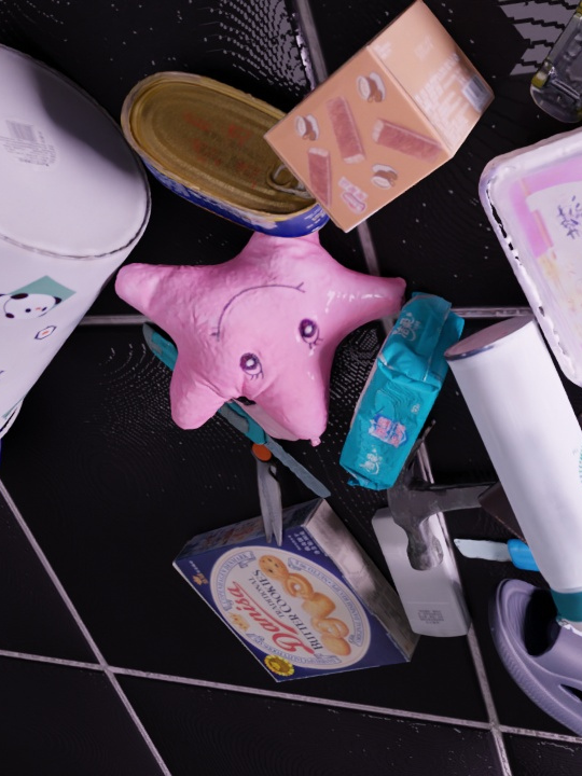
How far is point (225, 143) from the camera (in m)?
0.635
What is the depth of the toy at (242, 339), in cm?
71.1
